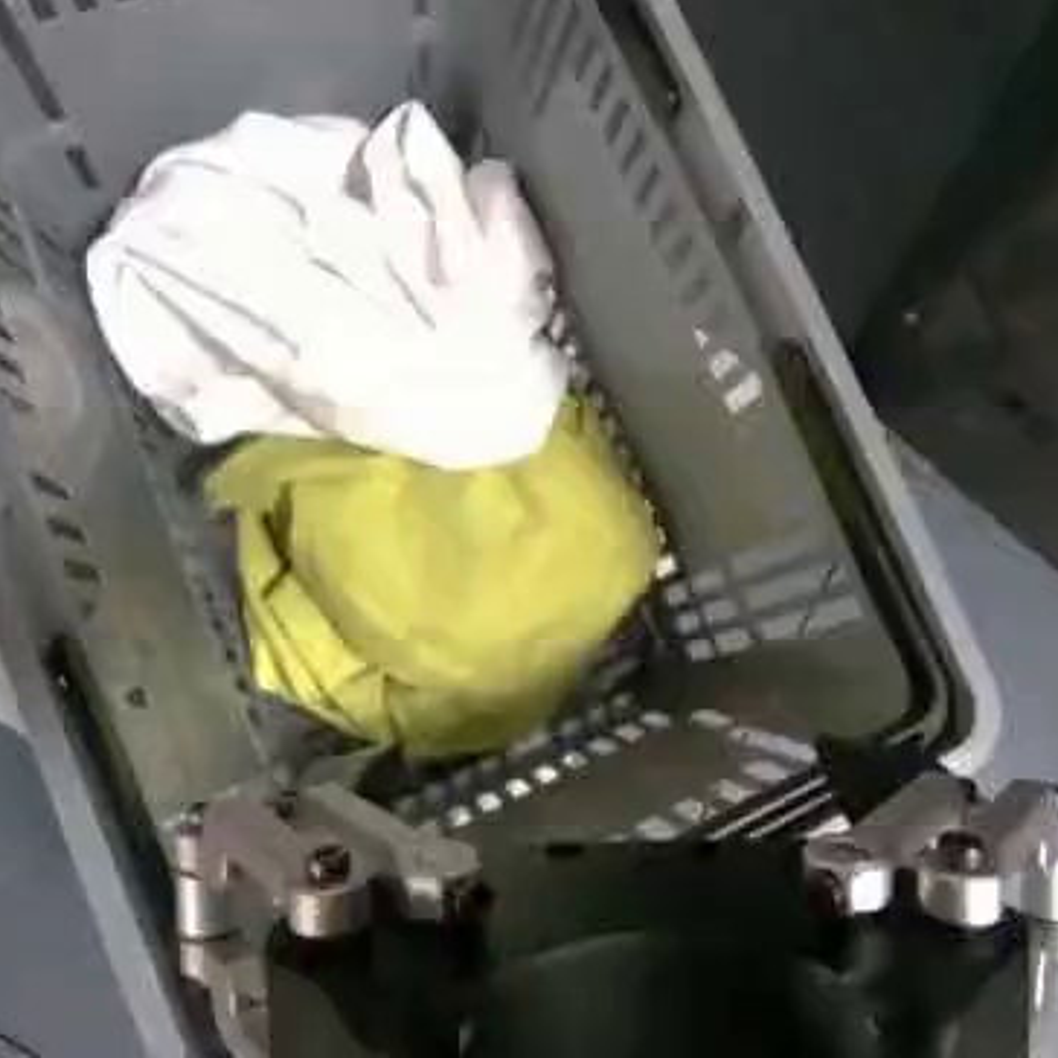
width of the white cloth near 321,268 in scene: 152 mm
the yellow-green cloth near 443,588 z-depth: 441 mm
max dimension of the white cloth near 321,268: 215 mm
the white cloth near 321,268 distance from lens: 447 mm
